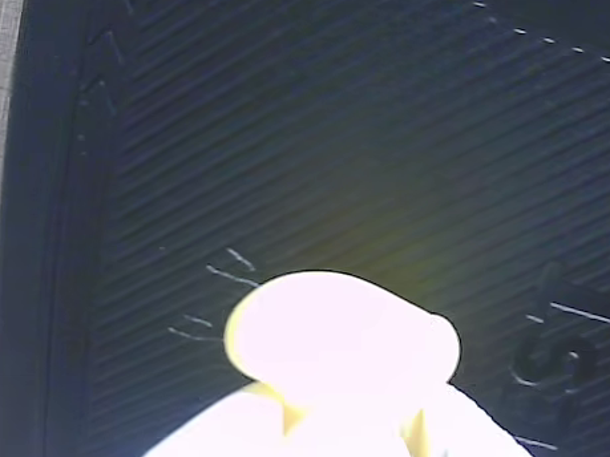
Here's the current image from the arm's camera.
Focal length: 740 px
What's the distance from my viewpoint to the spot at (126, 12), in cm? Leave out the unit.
10.7
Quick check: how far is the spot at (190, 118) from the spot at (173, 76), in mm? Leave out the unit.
7
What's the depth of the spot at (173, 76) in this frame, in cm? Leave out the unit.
11.0
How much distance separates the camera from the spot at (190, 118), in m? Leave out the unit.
0.112
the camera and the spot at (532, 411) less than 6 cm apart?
no
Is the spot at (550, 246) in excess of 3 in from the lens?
yes
